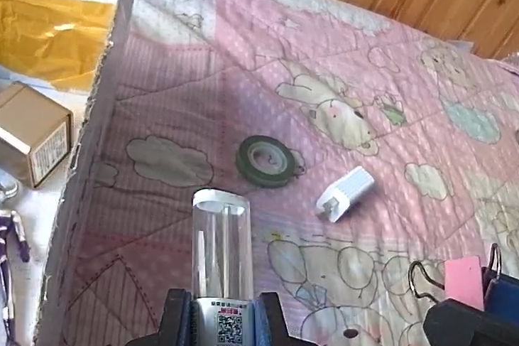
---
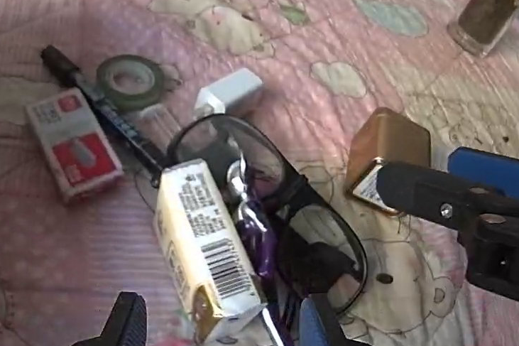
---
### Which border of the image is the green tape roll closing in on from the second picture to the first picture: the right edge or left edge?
Right edge

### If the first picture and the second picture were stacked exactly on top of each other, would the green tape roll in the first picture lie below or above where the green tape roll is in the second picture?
Below

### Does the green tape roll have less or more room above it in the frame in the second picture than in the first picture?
Less

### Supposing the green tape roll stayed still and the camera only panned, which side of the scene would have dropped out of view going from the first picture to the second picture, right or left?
Left

